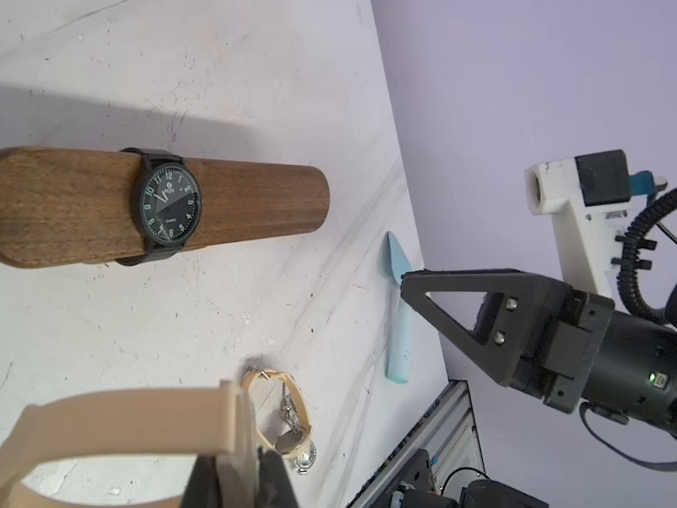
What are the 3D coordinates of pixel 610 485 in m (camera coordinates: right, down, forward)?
(0.384, 0.319, 0.724)

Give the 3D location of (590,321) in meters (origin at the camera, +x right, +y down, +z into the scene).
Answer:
(0.133, 0.034, 0.265)

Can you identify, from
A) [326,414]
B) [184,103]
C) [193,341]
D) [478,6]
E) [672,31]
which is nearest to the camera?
[193,341]

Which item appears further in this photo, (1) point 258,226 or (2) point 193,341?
(2) point 193,341

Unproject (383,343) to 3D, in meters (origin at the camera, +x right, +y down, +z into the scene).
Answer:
(0.052, 0.110, 0.569)

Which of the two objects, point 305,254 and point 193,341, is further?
point 305,254

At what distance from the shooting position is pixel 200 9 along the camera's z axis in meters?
0.36

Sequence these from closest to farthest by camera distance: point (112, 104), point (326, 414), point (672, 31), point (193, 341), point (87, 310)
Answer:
1. point (87, 310)
2. point (112, 104)
3. point (193, 341)
4. point (326, 414)
5. point (672, 31)

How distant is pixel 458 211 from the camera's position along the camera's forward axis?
75.4 centimetres

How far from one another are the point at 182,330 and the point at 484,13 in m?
0.66

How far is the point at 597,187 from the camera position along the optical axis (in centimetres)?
29.5

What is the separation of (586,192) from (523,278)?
6.4 cm

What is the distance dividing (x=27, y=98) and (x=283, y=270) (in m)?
0.26

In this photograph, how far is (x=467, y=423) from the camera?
2.540 feet

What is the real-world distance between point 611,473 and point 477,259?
0.34 meters

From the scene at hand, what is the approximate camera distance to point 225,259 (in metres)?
0.35

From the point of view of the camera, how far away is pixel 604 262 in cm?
29.5

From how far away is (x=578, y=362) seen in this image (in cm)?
26.5

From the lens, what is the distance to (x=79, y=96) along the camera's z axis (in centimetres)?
24.7

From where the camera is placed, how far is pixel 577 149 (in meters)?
0.67

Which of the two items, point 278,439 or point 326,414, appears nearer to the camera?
point 278,439

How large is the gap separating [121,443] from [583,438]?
0.80m

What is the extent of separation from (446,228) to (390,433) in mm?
353
